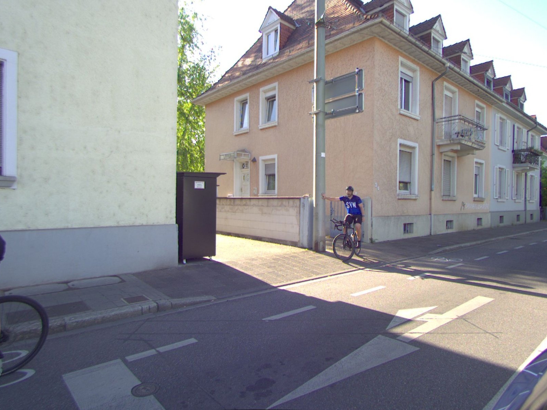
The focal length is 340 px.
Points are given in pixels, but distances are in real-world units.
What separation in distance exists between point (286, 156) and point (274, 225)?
5.28m

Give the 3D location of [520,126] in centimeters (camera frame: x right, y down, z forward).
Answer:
(1808, -551, 2549)

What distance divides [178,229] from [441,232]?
13.1 metres

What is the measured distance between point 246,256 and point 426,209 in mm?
10009

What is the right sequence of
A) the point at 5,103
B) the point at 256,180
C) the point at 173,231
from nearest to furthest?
the point at 5,103, the point at 173,231, the point at 256,180

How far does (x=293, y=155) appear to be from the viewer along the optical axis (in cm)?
1519

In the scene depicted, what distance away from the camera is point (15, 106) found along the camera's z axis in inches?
206

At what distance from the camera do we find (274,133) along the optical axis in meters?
16.1

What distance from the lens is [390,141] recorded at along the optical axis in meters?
13.0

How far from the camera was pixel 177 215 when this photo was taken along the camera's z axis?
7.62 m

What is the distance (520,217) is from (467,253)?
19.1 meters

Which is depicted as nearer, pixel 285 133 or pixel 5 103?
pixel 5 103

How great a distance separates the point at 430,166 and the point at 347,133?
15.6 feet

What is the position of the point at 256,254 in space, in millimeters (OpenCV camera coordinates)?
(-425, 1208, 8613)

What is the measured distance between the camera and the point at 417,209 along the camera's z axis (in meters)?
14.5

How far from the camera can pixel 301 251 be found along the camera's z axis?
9.26 meters

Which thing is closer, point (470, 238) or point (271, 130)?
point (470, 238)

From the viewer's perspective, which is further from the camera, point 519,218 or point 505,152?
point 519,218

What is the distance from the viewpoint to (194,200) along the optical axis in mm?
7449

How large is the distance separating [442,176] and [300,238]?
372 inches

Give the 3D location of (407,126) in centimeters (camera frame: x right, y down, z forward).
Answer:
(532, -301, 1370)

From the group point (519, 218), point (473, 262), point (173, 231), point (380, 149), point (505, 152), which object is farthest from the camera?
point (519, 218)

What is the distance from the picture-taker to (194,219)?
293 inches
